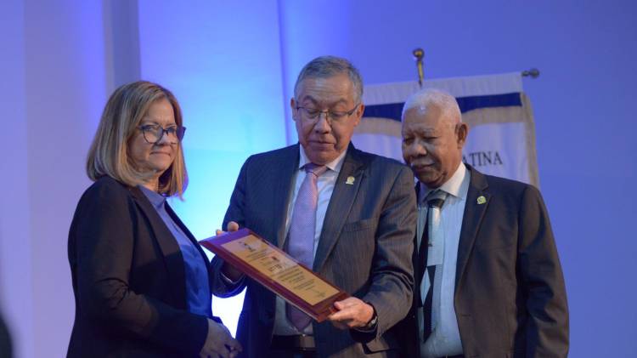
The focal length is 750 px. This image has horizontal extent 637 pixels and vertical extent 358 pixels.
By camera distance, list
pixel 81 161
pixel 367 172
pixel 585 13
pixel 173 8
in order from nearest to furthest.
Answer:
pixel 367 172
pixel 81 161
pixel 173 8
pixel 585 13

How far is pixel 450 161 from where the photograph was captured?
2.91 meters

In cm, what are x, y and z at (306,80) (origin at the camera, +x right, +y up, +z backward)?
(-4, 34, -258)

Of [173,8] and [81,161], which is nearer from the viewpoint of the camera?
[81,161]

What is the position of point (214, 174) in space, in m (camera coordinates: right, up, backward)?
(-0.64, 0.03, -4.60)

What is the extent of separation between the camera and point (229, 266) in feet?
8.11

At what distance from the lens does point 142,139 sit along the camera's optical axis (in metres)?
2.43

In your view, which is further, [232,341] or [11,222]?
[11,222]

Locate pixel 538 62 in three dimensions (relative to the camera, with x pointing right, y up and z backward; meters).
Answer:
(1.55, 0.82, -5.29)

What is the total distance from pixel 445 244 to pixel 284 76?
294 centimetres

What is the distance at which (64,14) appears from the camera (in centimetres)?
374

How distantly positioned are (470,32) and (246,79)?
167cm

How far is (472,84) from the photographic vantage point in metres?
4.30

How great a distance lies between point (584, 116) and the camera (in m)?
5.21

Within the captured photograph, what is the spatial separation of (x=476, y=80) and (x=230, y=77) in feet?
5.11

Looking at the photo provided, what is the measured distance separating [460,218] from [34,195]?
74.8 inches

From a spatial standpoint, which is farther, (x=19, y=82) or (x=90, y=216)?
(x=19, y=82)

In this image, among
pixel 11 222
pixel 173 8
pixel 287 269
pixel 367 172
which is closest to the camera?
pixel 287 269

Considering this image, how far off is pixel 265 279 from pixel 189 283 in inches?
18.8

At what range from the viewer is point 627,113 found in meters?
5.18

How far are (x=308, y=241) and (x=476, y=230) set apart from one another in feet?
2.27

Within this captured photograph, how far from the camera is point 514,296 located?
273 cm

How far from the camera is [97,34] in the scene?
4.05m
